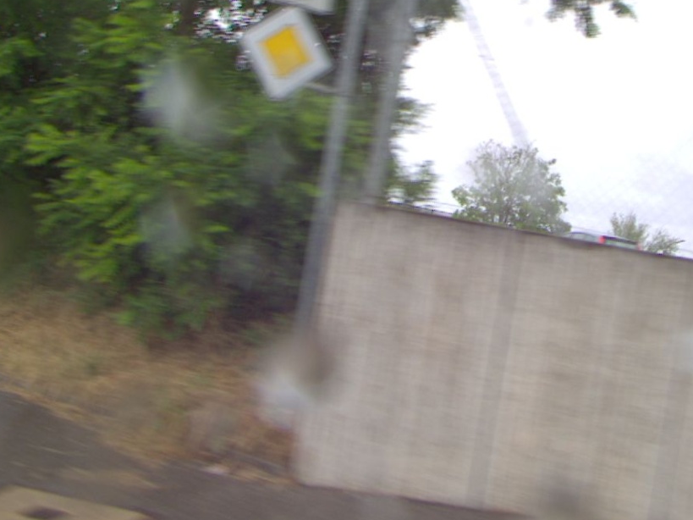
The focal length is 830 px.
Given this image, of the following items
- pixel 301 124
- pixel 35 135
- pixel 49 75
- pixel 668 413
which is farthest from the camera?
pixel 49 75

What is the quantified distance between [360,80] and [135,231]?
7.65 feet

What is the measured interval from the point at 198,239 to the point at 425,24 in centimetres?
238

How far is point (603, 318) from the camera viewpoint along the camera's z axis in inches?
173

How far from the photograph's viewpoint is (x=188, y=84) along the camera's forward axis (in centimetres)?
581

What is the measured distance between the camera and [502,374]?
176 inches

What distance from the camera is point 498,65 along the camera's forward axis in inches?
182

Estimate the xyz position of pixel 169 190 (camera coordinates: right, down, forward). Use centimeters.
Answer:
(-128, -50, 637)

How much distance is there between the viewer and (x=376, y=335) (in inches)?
180

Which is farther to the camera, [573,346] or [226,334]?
[226,334]

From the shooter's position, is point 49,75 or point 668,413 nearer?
point 668,413

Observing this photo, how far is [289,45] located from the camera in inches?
193

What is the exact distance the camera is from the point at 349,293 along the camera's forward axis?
457 centimetres

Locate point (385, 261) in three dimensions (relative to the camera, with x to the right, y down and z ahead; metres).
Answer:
(0.22, 0.01, 4.58)

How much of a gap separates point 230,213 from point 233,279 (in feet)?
1.69

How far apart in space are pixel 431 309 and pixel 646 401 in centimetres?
127

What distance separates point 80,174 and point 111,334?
1274mm

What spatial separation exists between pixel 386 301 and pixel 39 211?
211 inches

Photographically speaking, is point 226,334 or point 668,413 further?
point 226,334

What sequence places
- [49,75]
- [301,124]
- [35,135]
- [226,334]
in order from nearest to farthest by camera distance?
[301,124]
[226,334]
[35,135]
[49,75]

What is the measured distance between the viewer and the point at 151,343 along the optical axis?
666 cm

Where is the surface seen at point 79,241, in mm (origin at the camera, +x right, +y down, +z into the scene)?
(-2173, -144, 7226)

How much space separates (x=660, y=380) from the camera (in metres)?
4.32
